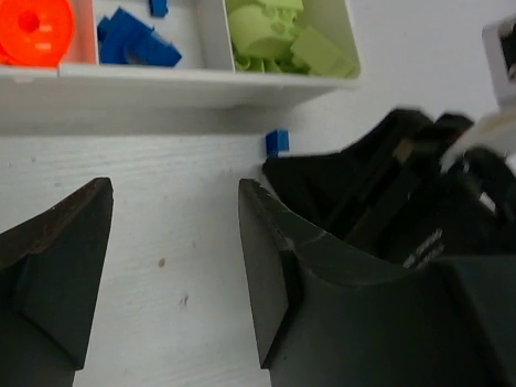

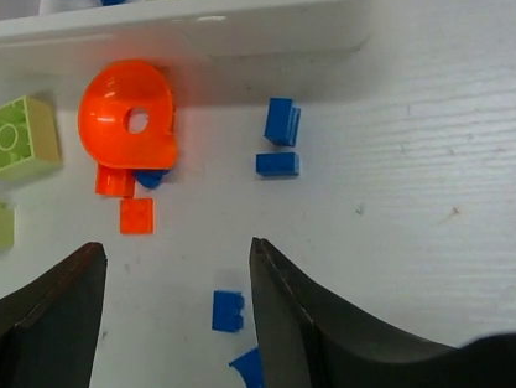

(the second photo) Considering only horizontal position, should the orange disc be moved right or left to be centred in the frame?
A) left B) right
B)
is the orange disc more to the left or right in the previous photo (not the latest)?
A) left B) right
A)
